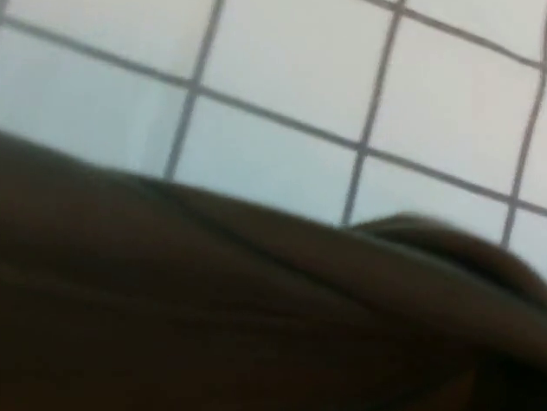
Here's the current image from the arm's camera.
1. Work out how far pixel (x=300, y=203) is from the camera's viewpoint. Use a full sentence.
The distance between the camera and pixel (x=300, y=203) comes out to 19.0 centimetres.
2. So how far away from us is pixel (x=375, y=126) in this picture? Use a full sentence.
In this image, the depth of pixel (x=375, y=126) is roughly 19.8 centimetres.
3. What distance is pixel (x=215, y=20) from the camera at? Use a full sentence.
Pixel (x=215, y=20) lies at roughly 18.6 centimetres from the camera.
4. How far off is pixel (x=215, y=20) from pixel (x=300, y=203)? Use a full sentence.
The real-world distance between pixel (x=300, y=203) and pixel (x=215, y=20) is approximately 4.8 centimetres.
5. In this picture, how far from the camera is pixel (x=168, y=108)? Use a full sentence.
The distance from the camera to pixel (x=168, y=108) is 18.2 centimetres.
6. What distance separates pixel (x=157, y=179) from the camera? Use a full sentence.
The distance between the camera and pixel (x=157, y=179) comes out to 18.0 centimetres.
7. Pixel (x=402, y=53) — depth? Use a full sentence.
Seen from the camera, pixel (x=402, y=53) lies at a depth of 20.2 centimetres.
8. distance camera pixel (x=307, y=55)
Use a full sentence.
Pixel (x=307, y=55) lies at roughly 19.3 centimetres from the camera.
